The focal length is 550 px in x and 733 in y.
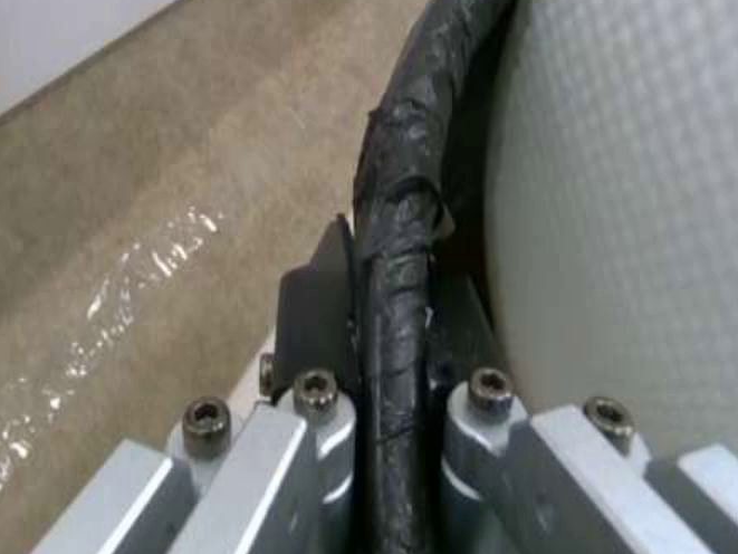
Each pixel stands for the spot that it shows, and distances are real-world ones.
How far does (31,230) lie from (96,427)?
0.553ft

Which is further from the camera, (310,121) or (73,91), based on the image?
(310,121)

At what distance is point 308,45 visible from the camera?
80.9 centimetres

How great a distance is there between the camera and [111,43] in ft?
2.073

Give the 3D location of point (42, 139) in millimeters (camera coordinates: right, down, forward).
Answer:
(-349, -111, 554)

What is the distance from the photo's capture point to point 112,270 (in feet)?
1.747

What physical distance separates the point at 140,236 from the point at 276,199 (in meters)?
0.170

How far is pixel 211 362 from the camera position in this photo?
0.541 metres

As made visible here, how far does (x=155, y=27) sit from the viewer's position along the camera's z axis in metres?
0.690

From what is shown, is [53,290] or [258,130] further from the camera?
[258,130]

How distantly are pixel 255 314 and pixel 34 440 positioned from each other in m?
0.229

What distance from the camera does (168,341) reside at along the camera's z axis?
53.0cm

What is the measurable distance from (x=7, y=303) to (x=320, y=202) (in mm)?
359

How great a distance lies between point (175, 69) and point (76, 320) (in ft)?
0.963

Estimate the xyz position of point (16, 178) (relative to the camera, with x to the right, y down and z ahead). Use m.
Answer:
(-0.359, -0.075, 0.524)

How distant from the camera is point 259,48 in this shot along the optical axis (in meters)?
0.761

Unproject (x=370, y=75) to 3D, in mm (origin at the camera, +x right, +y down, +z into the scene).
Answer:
(1, -234, 845)

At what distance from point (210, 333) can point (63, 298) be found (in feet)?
0.470

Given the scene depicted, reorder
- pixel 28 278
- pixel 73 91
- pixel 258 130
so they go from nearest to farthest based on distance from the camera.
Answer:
pixel 28 278
pixel 73 91
pixel 258 130

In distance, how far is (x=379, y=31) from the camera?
0.902 m

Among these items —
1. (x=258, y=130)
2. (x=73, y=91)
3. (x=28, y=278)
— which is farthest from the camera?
(x=258, y=130)

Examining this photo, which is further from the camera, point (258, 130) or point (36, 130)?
point (258, 130)

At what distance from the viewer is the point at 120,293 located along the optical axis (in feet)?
1.728
